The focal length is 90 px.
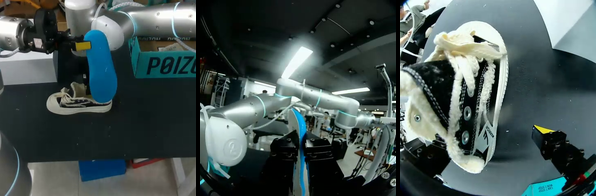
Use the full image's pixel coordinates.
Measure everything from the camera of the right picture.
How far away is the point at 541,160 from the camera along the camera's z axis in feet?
0.45

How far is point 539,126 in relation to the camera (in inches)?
5.25

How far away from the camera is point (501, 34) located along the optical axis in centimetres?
13.2

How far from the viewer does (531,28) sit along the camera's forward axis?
0.12 meters

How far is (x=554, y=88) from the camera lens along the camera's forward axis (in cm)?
12.5

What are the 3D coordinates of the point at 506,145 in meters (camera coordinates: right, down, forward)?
(0.015, 0.089, 0.144)

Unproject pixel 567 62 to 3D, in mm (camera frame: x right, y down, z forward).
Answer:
(134, -68, 116)

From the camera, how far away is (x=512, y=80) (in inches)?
5.32

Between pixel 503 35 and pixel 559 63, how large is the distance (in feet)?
0.39

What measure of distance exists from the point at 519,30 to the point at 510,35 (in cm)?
2.2

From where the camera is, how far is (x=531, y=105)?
13.4 centimetres

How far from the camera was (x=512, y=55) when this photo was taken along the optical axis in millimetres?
132

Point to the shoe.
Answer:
(458, 94)

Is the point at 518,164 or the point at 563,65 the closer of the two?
the point at 563,65

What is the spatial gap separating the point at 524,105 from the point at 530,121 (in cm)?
3.0
